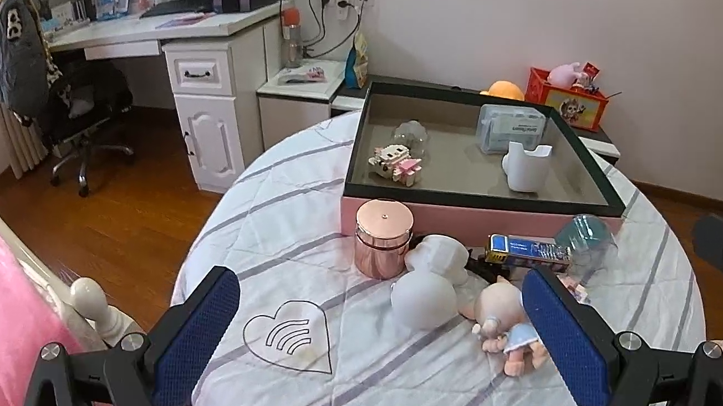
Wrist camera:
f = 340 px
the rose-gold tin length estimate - 6.4 cm
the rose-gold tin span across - 4.1 cm
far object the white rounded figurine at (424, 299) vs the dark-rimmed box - the dark-rimmed box
